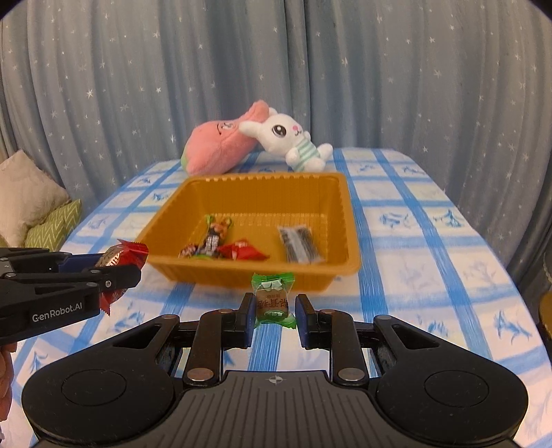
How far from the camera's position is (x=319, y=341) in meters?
0.09

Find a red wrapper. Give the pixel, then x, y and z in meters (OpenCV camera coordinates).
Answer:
(242, 253), at (-0.042, 0.019, 0.320)

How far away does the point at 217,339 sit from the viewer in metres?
0.07

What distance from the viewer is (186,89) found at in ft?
2.20

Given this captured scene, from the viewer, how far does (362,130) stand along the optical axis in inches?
27.66

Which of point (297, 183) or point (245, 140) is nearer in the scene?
point (297, 183)

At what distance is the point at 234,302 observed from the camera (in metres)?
0.29

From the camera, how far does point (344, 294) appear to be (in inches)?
11.28

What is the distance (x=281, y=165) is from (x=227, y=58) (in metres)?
0.42

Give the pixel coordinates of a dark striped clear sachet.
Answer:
(299, 244)

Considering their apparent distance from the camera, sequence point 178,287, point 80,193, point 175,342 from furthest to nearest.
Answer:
point 80,193, point 178,287, point 175,342

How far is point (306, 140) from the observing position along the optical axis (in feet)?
1.67

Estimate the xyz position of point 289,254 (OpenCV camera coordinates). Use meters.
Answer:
(0.017, 0.020, 0.324)

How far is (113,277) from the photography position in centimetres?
15.0

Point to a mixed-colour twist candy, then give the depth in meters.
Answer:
[216, 234], 0.361 meters

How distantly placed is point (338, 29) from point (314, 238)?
1.843 ft

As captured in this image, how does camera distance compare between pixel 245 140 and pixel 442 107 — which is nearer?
pixel 245 140

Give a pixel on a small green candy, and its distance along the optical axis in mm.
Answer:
[273, 301], 143 mm

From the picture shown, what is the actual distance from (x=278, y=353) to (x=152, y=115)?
0.82 m

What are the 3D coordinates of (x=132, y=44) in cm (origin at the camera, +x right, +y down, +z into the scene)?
(-46.1, -62.7, 55.6)

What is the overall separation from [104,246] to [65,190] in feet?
2.88
